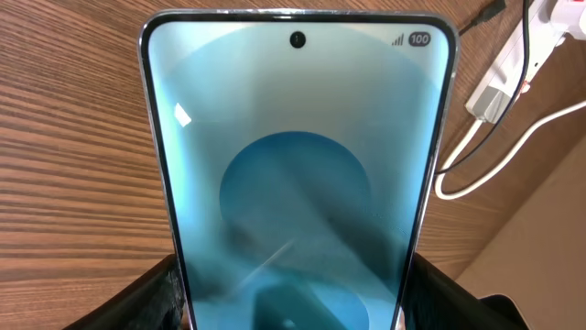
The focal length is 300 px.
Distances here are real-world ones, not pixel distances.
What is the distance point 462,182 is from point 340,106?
43.4cm

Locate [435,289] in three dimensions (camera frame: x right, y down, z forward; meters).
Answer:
(0.033, 0.029, 0.068)

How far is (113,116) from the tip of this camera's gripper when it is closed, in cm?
14.9

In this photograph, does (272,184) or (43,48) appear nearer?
(272,184)

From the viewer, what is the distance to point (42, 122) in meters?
0.162

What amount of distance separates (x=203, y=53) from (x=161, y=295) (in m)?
0.057

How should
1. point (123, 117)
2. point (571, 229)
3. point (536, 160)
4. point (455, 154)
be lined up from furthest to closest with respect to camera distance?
point (571, 229) > point (536, 160) > point (455, 154) > point (123, 117)

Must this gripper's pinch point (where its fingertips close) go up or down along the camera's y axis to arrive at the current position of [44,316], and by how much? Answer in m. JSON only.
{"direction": "down", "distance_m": 0.083}

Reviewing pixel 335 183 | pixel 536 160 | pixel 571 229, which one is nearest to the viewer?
pixel 335 183

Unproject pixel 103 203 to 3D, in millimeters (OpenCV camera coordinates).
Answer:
(-131, 26, 202)

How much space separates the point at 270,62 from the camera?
0.223ft

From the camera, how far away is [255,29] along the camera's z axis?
0.215 ft

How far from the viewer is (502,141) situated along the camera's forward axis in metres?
0.422

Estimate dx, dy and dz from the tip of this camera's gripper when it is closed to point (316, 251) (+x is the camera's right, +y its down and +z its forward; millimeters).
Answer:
(8, -8, -8)

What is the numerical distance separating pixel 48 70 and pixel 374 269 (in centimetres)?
18.2

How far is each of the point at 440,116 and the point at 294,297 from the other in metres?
0.068

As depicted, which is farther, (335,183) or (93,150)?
(93,150)

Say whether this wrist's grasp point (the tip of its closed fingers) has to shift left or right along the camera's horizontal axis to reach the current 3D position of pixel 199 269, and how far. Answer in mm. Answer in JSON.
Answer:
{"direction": "left", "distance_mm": 28}

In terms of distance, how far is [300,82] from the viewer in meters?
0.070

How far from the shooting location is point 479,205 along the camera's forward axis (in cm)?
50.9

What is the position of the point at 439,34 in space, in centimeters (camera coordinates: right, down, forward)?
(3.2, -2.9, 6.5)

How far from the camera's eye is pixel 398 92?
0.227ft

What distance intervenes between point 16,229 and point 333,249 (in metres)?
0.211

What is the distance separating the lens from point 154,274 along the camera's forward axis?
74 millimetres

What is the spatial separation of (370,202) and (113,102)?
16.3 centimetres

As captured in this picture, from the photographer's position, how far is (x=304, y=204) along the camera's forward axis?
0.268 feet

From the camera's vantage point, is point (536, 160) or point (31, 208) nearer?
point (31, 208)
